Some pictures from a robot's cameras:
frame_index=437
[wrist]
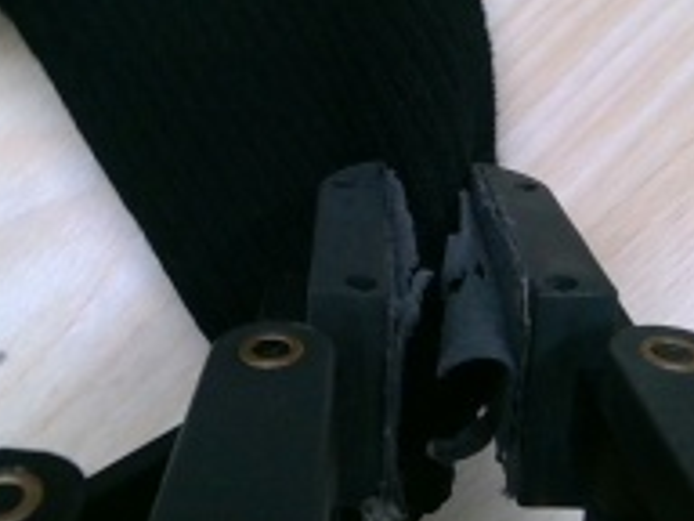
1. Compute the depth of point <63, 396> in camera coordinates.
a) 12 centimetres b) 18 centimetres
a)
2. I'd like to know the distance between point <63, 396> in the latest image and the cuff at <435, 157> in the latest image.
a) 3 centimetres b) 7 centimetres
b)
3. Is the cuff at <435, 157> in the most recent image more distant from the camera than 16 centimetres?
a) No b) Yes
a)
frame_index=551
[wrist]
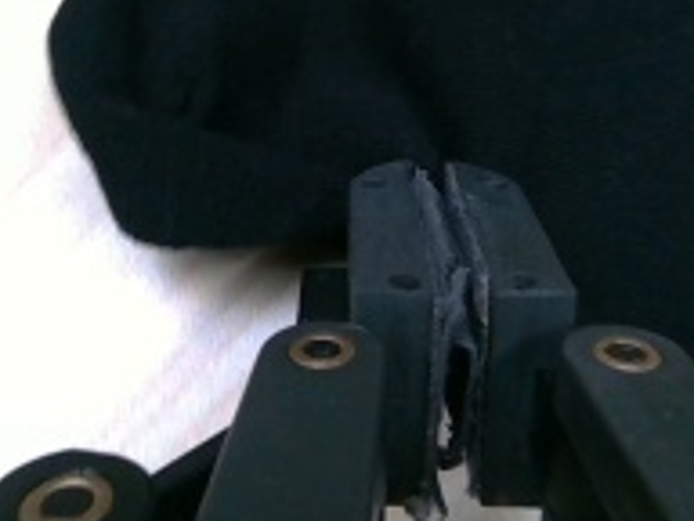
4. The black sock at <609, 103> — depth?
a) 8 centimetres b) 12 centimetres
b)
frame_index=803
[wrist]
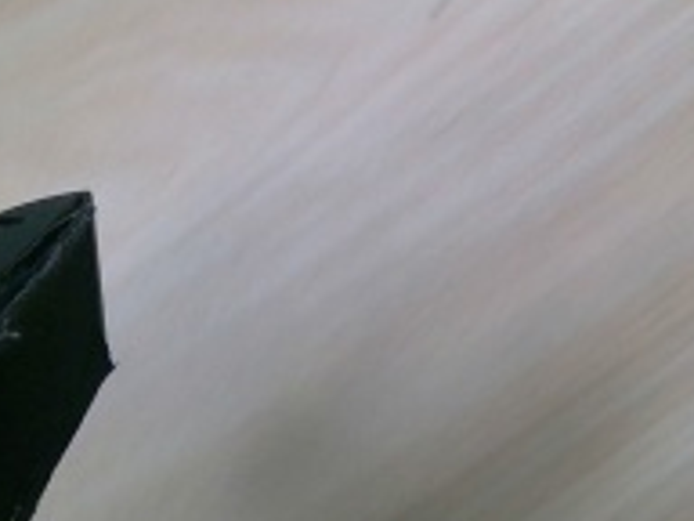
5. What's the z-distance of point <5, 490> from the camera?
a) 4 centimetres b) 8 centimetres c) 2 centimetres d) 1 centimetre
b)
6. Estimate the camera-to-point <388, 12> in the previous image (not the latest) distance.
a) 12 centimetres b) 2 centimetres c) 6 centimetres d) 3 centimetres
a)
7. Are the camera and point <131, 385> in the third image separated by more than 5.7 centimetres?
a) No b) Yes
b)
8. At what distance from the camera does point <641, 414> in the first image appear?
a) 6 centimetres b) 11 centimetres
a)
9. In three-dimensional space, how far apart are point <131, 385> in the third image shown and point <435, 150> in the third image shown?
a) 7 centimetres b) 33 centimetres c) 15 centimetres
a)
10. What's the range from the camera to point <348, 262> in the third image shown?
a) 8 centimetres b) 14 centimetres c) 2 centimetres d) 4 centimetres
b)
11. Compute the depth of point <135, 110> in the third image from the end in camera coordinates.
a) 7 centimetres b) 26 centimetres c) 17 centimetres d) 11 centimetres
d)
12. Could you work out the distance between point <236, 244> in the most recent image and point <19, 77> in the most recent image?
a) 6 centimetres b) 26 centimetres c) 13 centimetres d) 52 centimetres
a)
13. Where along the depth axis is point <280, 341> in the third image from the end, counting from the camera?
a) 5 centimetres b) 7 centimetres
b)
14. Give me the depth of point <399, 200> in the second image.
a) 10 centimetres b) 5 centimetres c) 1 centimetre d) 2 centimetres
a)
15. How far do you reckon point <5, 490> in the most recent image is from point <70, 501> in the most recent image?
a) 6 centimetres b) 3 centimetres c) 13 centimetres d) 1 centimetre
a)
